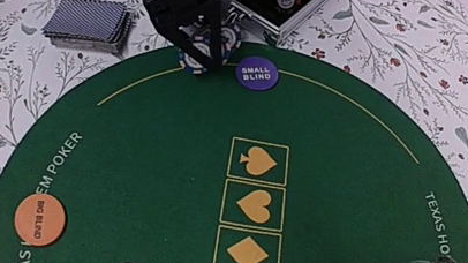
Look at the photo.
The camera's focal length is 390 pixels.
Q1. How wide does the purple disc measure?
A. 0.05 m
B. 0.09 m
C. 0.02 m
A1. A

Q2. If I drew a straight line from the purple disc at column 258, row 74 to the metal case at column 250, row 19, how long would it be?
A. 0.14 m
B. 0.04 m
C. 0.07 m
A2. C

